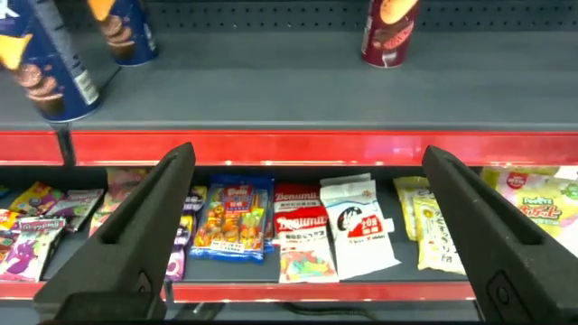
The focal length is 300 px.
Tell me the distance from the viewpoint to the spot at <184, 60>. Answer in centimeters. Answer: 46.9 centimeters.
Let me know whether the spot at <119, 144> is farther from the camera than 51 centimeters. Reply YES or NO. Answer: NO.
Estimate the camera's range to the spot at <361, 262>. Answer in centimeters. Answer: 65.1 centimeters.
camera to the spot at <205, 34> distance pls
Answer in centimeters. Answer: 54.5 centimeters.
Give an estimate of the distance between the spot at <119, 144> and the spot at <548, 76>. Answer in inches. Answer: 22.9 inches.
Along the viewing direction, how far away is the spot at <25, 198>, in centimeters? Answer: 77.0 centimeters.
